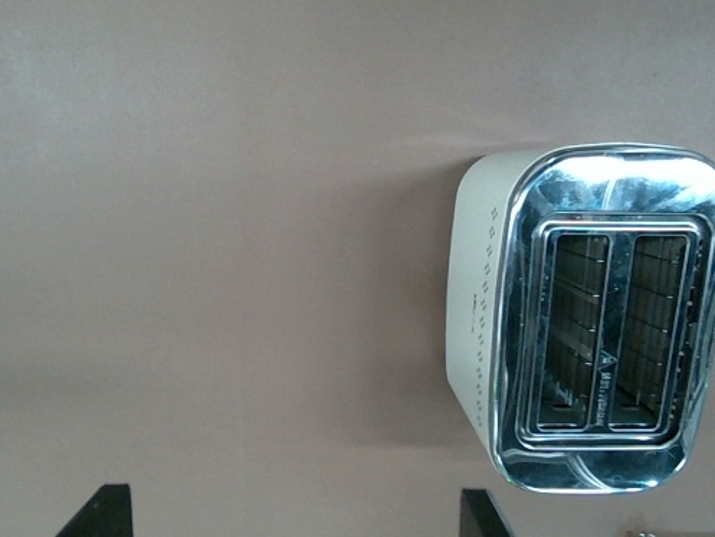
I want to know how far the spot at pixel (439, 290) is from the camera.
21.8 inches

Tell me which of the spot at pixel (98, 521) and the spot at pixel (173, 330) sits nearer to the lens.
the spot at pixel (98, 521)

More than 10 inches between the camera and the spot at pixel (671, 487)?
yep

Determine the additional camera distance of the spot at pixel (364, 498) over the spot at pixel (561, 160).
9.0 inches

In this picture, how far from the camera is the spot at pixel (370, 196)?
21.0 inches

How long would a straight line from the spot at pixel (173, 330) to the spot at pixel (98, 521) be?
17.3 inches

